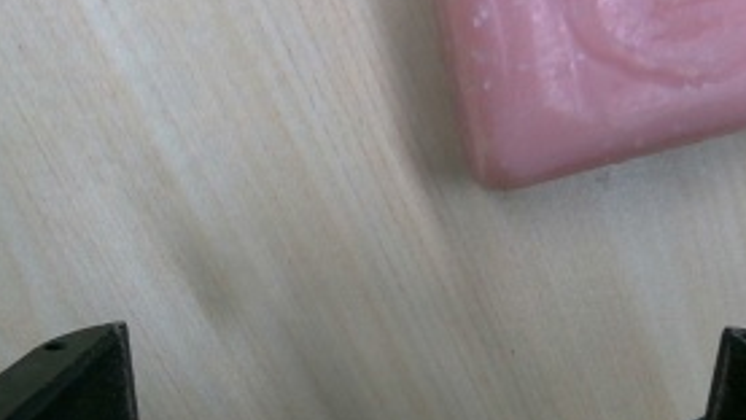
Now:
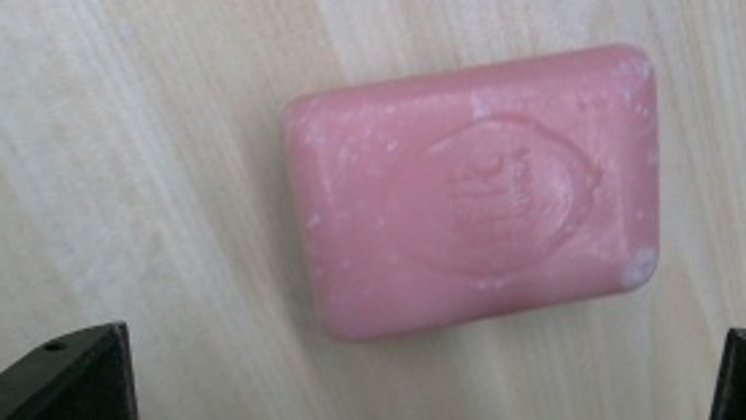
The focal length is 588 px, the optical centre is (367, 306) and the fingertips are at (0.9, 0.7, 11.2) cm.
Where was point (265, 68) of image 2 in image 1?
out of view
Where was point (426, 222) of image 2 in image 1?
[619, 7]
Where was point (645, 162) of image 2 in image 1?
out of view
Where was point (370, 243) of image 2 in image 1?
[551, 39]
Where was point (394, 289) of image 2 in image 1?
[580, 99]
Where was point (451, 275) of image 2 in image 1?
[649, 80]
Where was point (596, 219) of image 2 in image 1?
out of view
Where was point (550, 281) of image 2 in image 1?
out of view
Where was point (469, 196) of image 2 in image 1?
out of view
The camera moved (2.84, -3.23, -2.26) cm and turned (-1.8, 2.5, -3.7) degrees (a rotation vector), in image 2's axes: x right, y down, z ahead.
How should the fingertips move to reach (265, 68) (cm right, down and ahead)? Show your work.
Same point in image 1: out of view, so can't triangulate
Depth ≈ 13.4 cm
Right of the camera = (x − centre x) × depth ÷ focal length = (265 − 367) × 13.4 ÷ 588 = -2.3 cm
Down from the camera = (y − centre y) × depth ÷ focal length = (68 − 306) × 13.4 ÷ 588 = -5.4 cm
Offset = (right, down, depth) − fingertips = (-2.3, -5.4, 13.4) − (0.9, 0.7, 11.2) = (-3.2, -6.1, 2.2) cm
Is that point where the fingertips would close? no
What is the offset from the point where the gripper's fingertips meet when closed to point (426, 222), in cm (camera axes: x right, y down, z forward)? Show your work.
Same point in image 1: (619, 7)
Lens distortion: small
Without the rotation = (619, 7) rotated by (1.8, -2.5, 3.7) degrees = (612, 5)
Disparity in y = 5 − 222 = -217 px
Pixels from centre = 5 − 306 = -301 px
Depth = (focal length × move down − pixels from centre × move ahead) ÷ disparity = (588 × (-3.23) − (-301) × (-2.26)) ÷ (-217) = (-1899.24 − 680.26) ÷ (-217) = -2579.5 ÷ (-217) = 11.9 cm
Right of the camera = (x − centre x) × depth ÷ focal length = (426 − 367) × 11.9 ÷ 588 = 1.2 cm
Down from the camera = (y − centre y) × depth ÷ focal length = (222 − 306) × 11.9 ÷ 588 = -1.7 cm
Offset = (right, down, depth) − fingertips = (1.2, -1.7, 11.9) − (0.9, 0.7, 11.2) = (0.3, -2.4, 0.7) cm
Is that point where the fingertips would close? no
